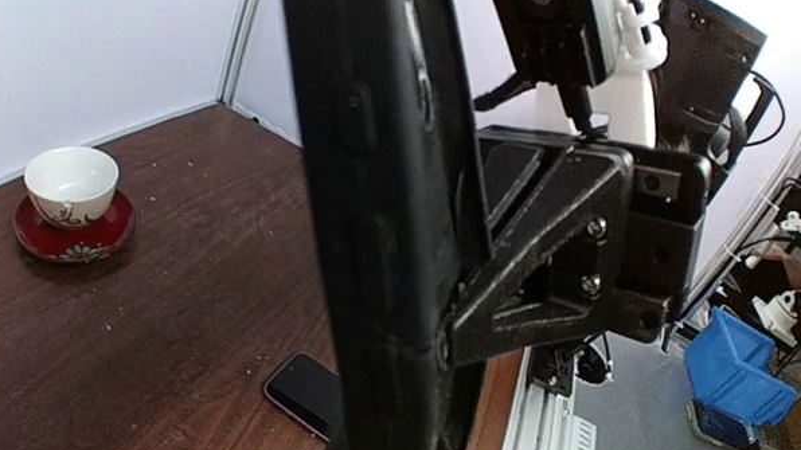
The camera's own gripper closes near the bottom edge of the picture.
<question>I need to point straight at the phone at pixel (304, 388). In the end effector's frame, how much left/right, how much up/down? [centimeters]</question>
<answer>8.2 to the left, 25.6 down</answer>
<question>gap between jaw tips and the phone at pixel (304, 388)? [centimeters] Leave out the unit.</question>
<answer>36.3</answer>
